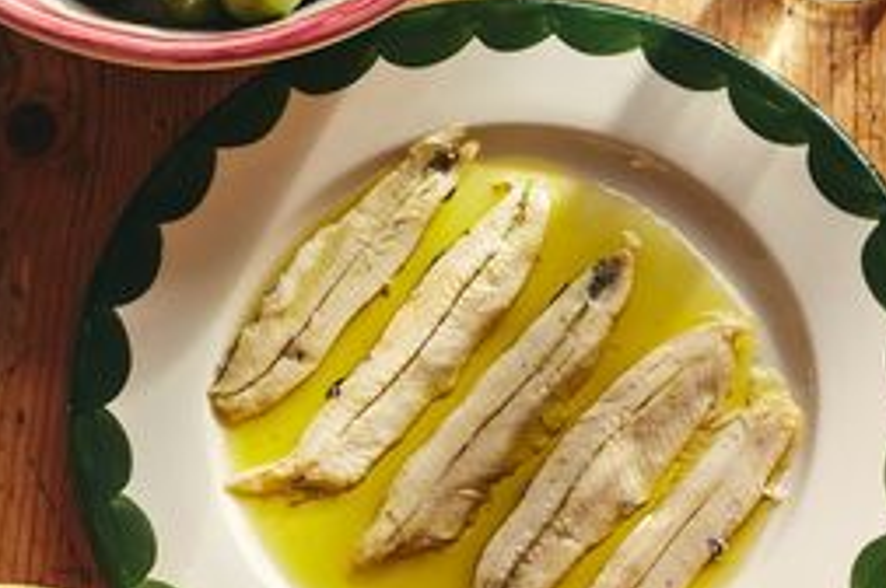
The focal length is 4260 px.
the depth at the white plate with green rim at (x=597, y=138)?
About 111.7 centimeters from the camera.
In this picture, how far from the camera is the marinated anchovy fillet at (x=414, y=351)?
The depth is 109.1 centimeters.
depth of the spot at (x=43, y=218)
About 111.5 centimeters from the camera.
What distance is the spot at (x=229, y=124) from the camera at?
I'd say 110.3 centimeters.
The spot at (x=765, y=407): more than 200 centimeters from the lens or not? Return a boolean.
False
